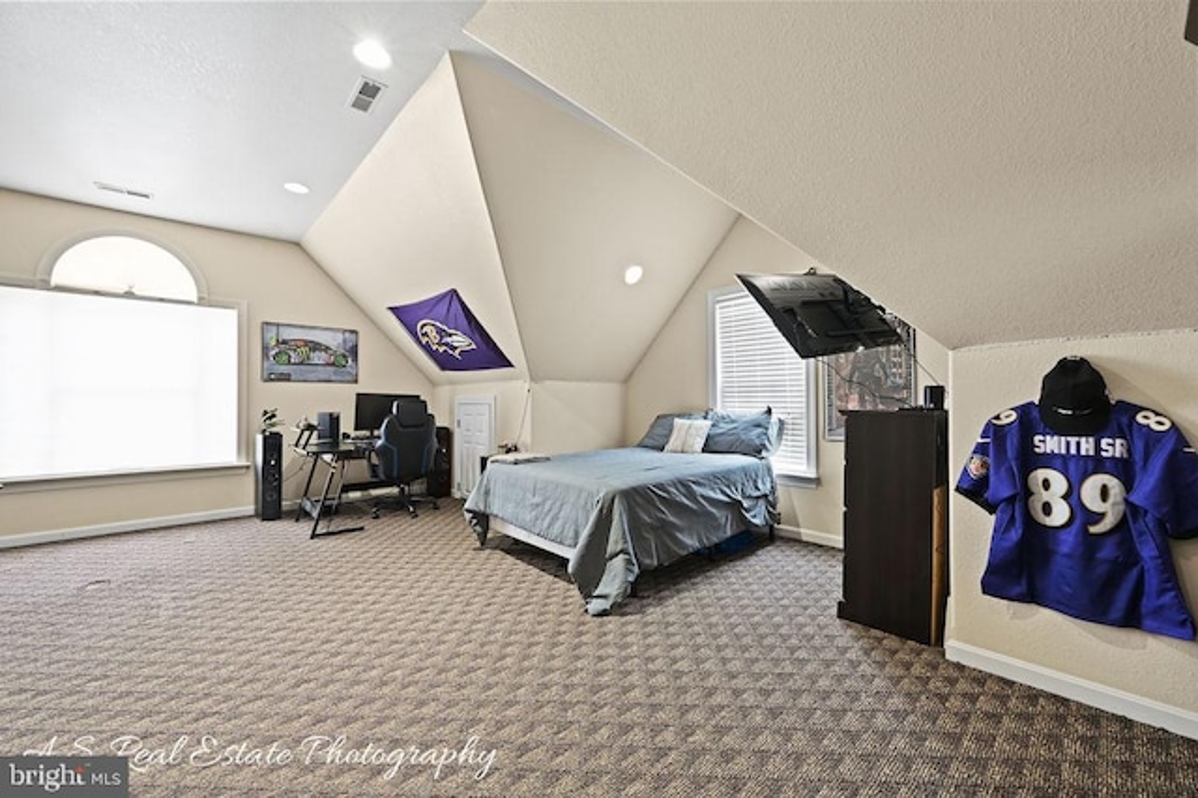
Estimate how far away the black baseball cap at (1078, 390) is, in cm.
173.4
